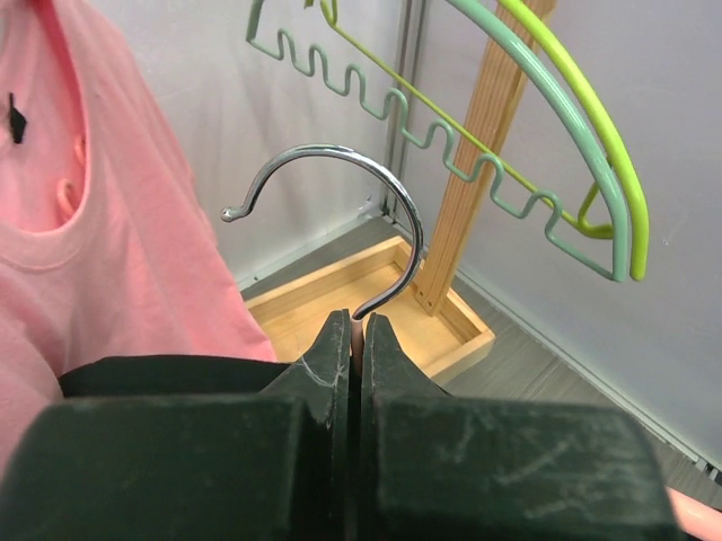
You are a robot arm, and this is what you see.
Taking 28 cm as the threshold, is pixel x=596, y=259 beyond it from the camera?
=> yes
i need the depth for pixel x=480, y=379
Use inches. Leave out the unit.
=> 24.9
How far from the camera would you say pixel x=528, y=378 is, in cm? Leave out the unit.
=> 63.7
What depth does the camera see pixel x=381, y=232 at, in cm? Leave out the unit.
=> 84.4
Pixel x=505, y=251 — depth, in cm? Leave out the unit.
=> 74.1
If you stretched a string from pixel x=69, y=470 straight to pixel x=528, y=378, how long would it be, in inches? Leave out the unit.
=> 26.6
